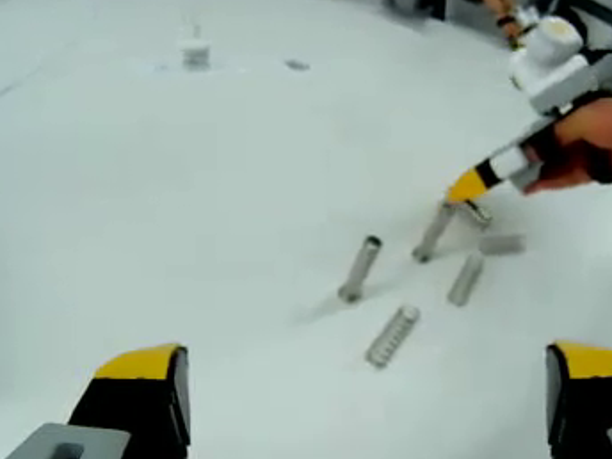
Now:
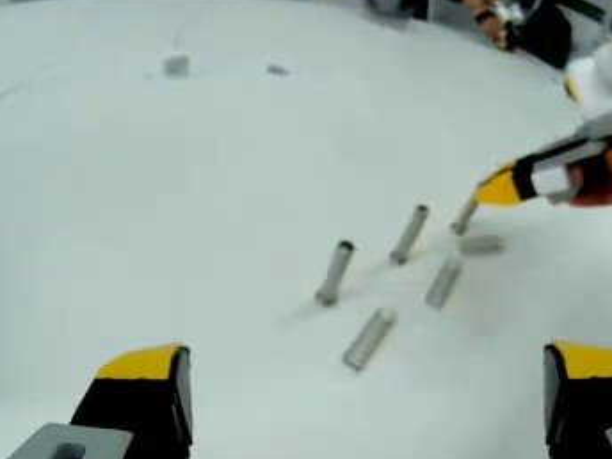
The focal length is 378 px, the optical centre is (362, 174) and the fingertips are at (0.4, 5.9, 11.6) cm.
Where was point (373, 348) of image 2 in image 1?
[396, 346]
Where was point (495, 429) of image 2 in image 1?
[507, 428]
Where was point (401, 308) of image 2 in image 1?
[423, 306]
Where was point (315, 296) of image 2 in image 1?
[338, 292]
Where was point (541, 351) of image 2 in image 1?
[544, 350]
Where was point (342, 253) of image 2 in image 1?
[368, 248]
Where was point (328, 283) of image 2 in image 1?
[352, 279]
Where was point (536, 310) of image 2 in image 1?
[555, 309]
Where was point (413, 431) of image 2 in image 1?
[432, 429]
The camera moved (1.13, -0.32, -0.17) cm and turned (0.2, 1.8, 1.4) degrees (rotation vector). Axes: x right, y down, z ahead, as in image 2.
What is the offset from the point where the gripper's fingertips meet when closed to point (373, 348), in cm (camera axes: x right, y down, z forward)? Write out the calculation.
Same point in image 1: (396, 346)
Lens distortion: too large to triangulate
Depth by eye ~ 24.0 cm
Right of the camera ~ 0.8 cm
Down from the camera ~ 12.0 cm
Offset = (right, down, depth) - fingertips = (0.8, 12.0, 24.0) - (0.4, 5.9, 11.6) = (0.4, 6.1, 12.4) cm
Between the fingers? no
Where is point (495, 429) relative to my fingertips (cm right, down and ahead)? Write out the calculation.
Same point in image 1: (507, 428)
Lens distortion: too large to triangulate
Depth by eye ~ 20.6 cm
Right of the camera ~ 9.2 cm
Down from the camera ~ 17.6 cm
Offset = (right, down, depth) - fingertips = (9.2, 17.6, 20.6) - (0.4, 5.9, 11.6) = (8.8, 11.7, 9.0) cm
Between the fingers? no
